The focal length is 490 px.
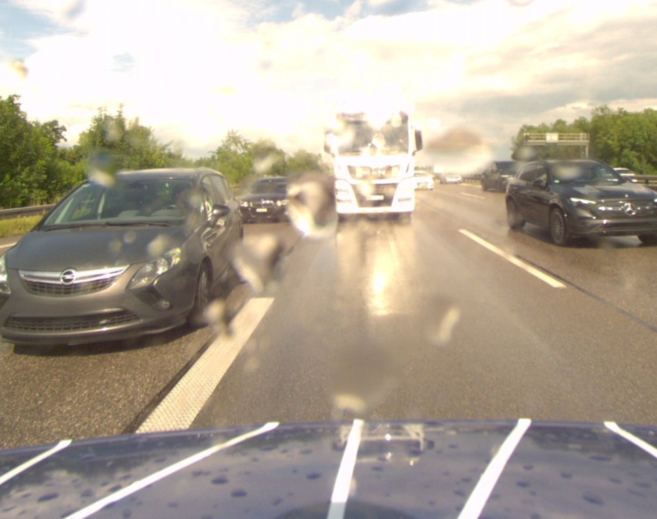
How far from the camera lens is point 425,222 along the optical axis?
14799 millimetres

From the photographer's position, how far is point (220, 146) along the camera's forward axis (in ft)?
242

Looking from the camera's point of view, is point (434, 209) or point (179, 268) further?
point (434, 209)

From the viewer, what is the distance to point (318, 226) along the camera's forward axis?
49.3 ft

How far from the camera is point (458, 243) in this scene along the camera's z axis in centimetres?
1071

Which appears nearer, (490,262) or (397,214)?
(490,262)

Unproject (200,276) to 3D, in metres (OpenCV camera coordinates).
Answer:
(-1.28, 0.14, 5.22)

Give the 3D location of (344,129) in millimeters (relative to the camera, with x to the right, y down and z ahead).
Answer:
(511, -3935, 14474)

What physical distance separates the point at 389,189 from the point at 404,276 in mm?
7178

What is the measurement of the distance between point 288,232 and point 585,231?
7.61m

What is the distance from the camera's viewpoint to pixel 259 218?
15110mm

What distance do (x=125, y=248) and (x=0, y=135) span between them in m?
18.6

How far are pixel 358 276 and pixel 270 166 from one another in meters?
71.5

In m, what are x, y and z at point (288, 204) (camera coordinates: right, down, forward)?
(-1.17, -1.74, 15.18)

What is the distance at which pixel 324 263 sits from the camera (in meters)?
9.05

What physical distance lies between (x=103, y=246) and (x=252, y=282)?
10.2ft

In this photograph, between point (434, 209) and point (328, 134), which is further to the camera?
point (434, 209)

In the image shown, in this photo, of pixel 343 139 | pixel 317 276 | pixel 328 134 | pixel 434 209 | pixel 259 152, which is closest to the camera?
pixel 317 276

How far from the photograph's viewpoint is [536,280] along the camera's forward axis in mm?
7046

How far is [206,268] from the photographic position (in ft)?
17.8

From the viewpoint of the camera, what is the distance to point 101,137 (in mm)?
28307

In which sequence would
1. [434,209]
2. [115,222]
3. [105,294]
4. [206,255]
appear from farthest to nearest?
[434,209], [115,222], [206,255], [105,294]

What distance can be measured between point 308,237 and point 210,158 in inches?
1657
